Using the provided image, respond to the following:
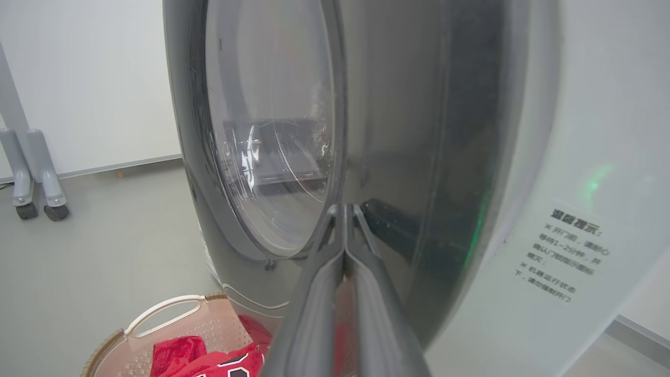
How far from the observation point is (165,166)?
1.253 metres

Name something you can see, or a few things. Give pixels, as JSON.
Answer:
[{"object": "door", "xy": [417, 157]}]

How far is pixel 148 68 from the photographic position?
2.868 ft

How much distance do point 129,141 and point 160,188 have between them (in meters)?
0.208

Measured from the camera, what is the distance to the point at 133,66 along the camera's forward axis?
845 millimetres

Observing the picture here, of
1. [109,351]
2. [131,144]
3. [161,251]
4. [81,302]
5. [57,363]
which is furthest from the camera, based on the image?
[131,144]

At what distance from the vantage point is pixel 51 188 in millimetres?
783

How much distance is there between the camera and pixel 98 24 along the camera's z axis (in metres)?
0.757

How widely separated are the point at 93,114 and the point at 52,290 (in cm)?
58.6

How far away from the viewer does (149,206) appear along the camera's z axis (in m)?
0.917

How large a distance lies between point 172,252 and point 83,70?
0.648 meters

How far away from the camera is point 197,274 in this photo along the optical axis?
2.141 ft

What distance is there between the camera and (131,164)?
94.2cm

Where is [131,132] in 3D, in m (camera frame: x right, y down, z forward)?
(-0.724, -0.272, 0.907)

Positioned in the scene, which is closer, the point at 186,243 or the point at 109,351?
the point at 109,351

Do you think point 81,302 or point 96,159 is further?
point 96,159

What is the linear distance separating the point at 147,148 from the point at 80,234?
1.233 ft

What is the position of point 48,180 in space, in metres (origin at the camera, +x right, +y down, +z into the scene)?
(-0.910, -0.089, 0.786)
